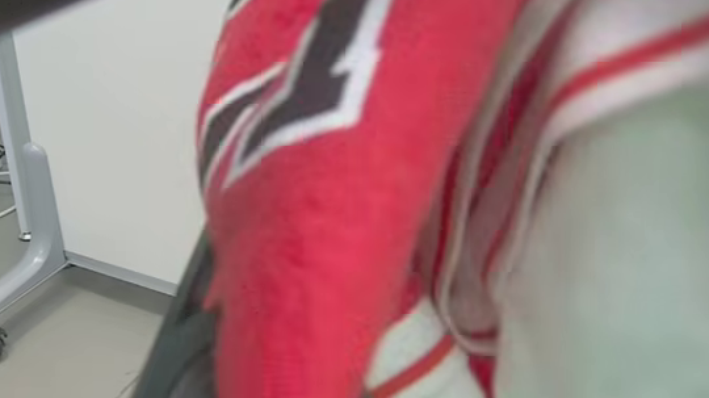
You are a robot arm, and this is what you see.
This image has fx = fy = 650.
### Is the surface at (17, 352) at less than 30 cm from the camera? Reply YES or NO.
NO

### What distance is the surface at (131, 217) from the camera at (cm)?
80.4 cm

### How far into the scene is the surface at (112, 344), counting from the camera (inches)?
32.6 in

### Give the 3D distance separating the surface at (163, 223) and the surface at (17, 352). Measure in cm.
27.1 cm

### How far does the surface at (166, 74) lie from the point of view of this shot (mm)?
689 mm

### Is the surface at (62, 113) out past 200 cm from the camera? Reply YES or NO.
NO

